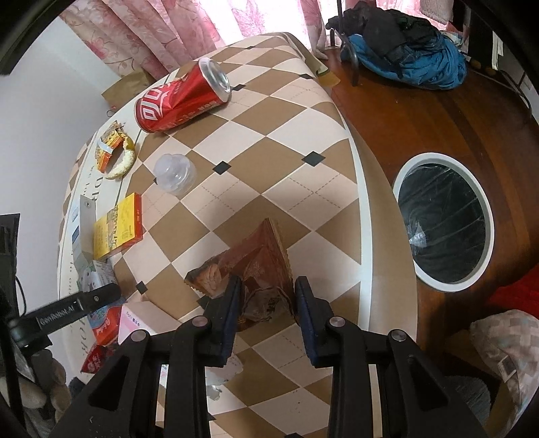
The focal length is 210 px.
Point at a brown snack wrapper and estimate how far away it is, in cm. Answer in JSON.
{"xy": [259, 259], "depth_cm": 12.3}
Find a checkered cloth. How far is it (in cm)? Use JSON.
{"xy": [272, 152], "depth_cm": 17.3}
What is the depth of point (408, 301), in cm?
12.0
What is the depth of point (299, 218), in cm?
15.2
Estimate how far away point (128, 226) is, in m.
0.19
